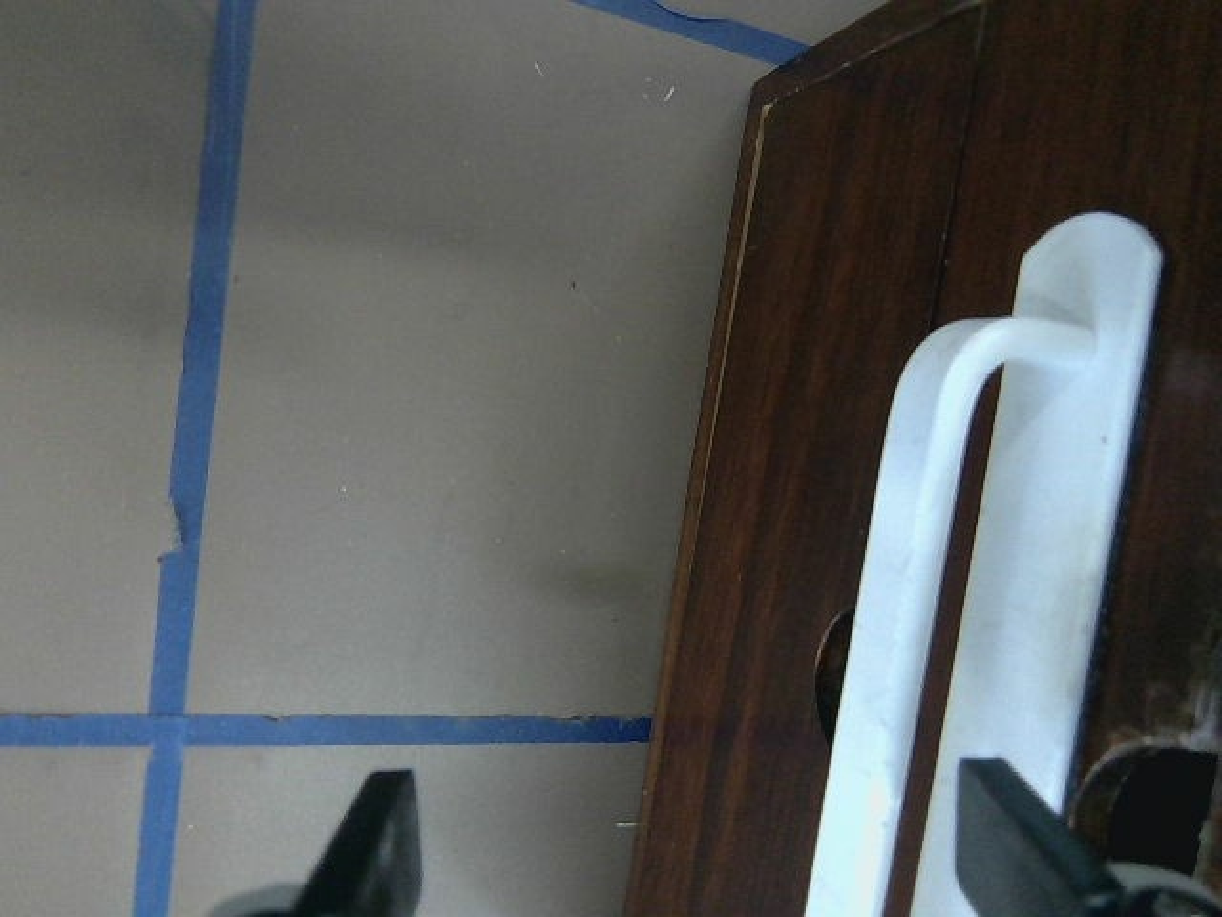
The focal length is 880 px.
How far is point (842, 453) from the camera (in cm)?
23.3
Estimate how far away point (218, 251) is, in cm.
25.7
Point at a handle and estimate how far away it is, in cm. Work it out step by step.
Position in the image: (1075, 335)
Opposite edges: (867, 548), (1100, 590)
Size in the image = √((1100 − 867)² + (590 − 548)²) = 237 px
Actual size ≈ 4.0 cm
Distance = focal length × actual size / size in the image = 880 × 4.0 / 237 = 14.9 cm
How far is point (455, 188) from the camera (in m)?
0.278
